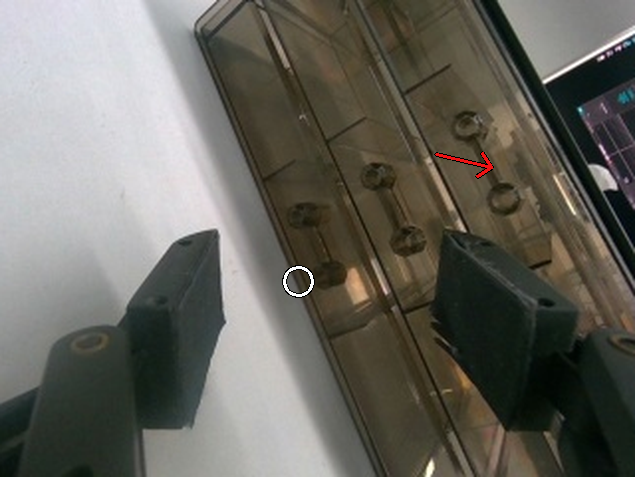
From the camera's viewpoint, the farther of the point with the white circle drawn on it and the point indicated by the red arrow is the point with the white circle drawn on it.
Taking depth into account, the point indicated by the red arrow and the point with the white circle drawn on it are 84 millimeters apart.
